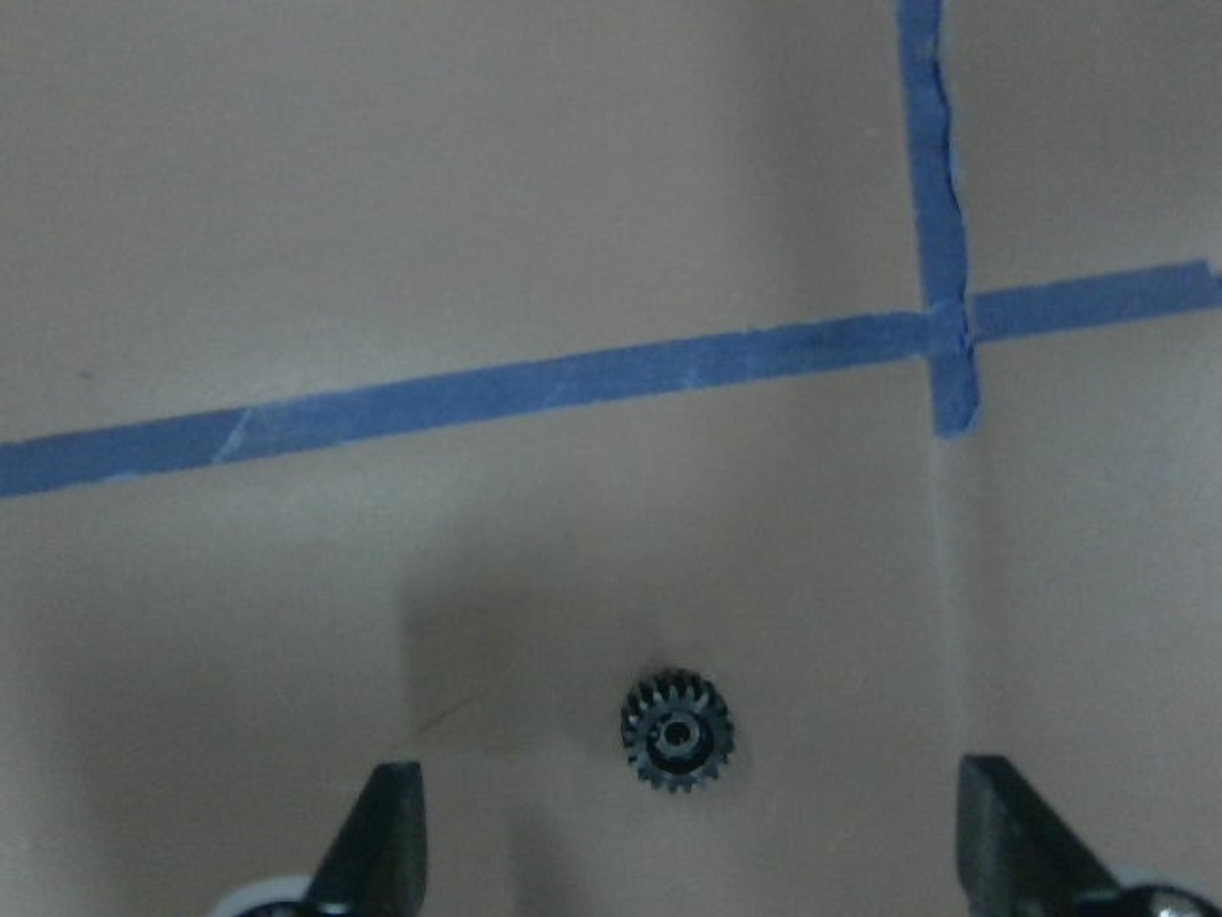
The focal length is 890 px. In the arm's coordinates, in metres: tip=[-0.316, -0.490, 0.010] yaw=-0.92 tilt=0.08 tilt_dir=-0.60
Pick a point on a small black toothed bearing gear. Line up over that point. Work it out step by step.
Small black toothed bearing gear: pixel (676, 726)
Going straight down, the gripper lands at: (672, 741)
Offset right in the picture ≈ 0.002 m
Offset up in the picture ≈ 0.002 m
Picture right, in the arm's axes = (cos(yaw), sin(yaw)) = (cos(-0.92), sin(-0.92)) = (0.606, -0.796)
Picture up, in the arm's axes = (-sin(yaw), cos(yaw)) = (0.796, 0.606)
Move = offset right × picture right + offset up × picture up = 0.002 × (0.606, -0.796) + 0.002 × (0.796, 0.606) = (0.003, 0.000) m
Goal = tip + move = (-0.316, -0.490) + (0.003, 0.000) = (-0.313, -0.490) m
Length of the move = √(0.003² + 0.000²) = 0.003 m
Lined up before the move (within 0.02 m)? 0.003 < 0.02, so yes
